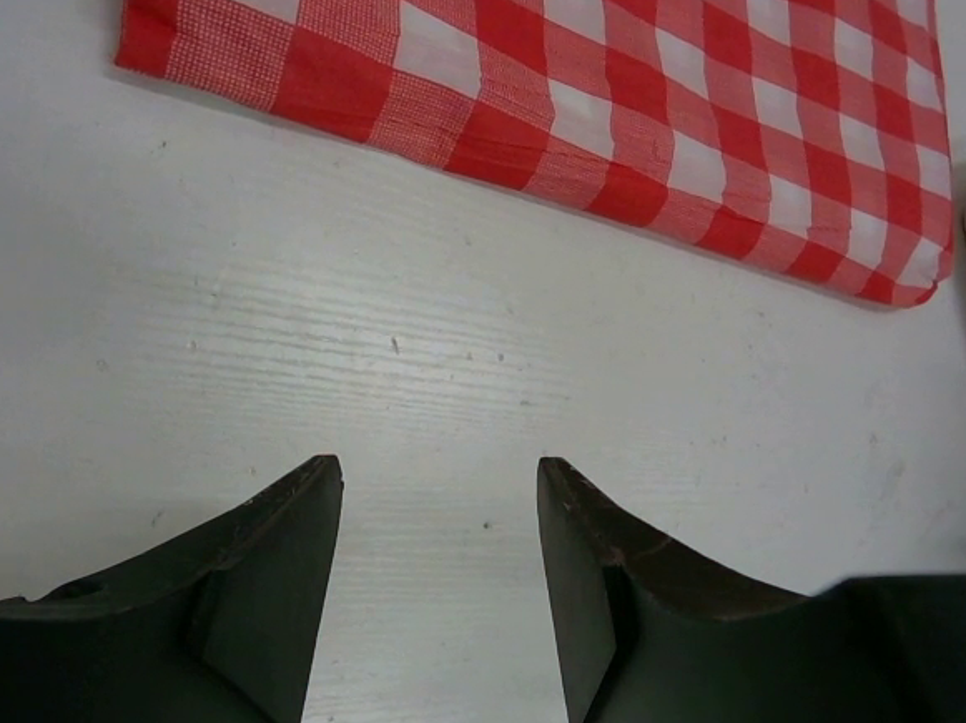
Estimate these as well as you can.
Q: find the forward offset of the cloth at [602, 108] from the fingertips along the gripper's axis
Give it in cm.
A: 17.3 centimeters
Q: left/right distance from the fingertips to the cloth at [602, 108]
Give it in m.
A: Right by 0.058 meters
